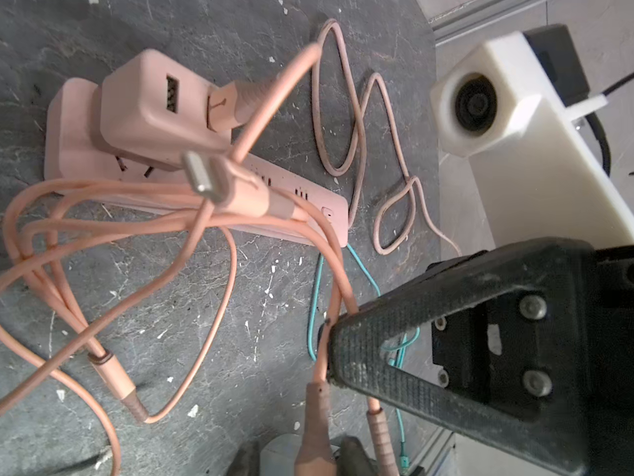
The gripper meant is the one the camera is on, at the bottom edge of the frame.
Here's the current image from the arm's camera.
Q: Give me the side offset to the pink power strip, measured from the fingertips.
A: 9.1cm left.
Q: In the wrist view, how should the gripper be shifted to sit in line with the pink adapter?
A: 6.6cm left; 7.6cm up.
Q: Determine the axial distance between the fingertips and the pink adapter.
A: 7.2cm.
Q: Report the distance the pink power strip lies ahead of the fingertips along the gripper's heading.
A: 8.2cm.
Q: For the pink power strip, give the up-or-down offset from the gripper's boresight in the wrist image.
A: 6.6cm up.
